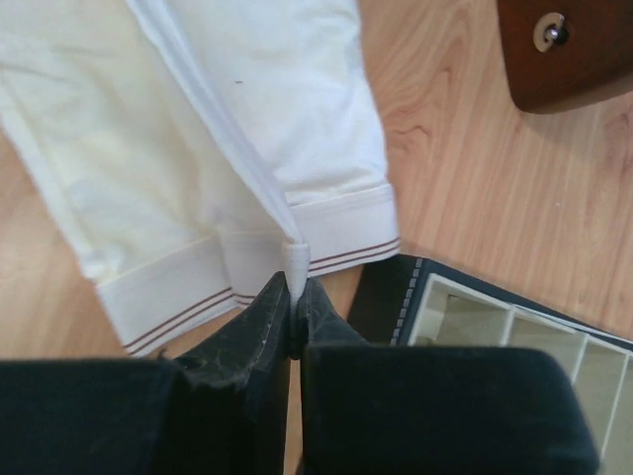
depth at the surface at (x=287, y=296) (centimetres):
12.4
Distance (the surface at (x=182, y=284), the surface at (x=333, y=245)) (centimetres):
7.2
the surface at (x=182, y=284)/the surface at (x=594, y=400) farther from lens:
surface at (x=594, y=400)
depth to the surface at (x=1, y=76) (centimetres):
15.9
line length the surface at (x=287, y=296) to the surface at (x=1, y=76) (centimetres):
14.1
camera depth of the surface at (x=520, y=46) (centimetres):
25.9
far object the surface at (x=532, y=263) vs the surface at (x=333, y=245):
surface at (x=532, y=263)
